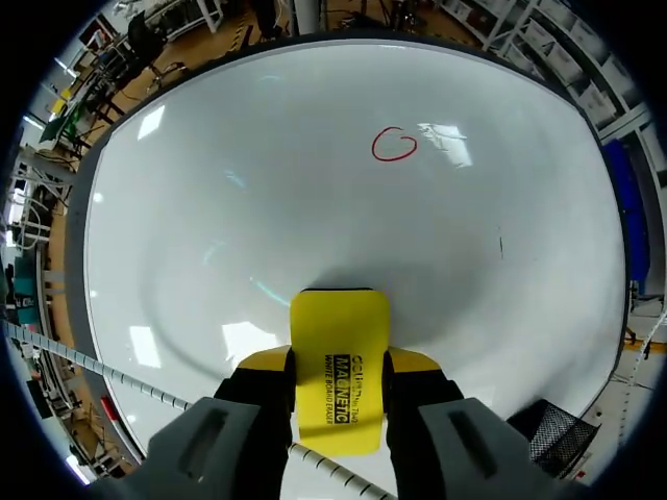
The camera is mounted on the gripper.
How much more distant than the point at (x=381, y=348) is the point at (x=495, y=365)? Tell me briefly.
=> 30 millimeters behind.
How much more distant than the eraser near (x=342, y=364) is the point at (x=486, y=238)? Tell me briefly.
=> 40 millimeters behind.
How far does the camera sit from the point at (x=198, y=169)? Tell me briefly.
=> Estimated at 140 millimeters.
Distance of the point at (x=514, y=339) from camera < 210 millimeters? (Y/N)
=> Y.
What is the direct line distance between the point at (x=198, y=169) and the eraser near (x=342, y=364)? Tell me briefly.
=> ~172 millimeters
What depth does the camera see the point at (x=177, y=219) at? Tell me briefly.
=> About 137 millimeters.
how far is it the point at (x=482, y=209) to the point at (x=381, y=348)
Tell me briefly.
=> Best guess: 121 millimeters.
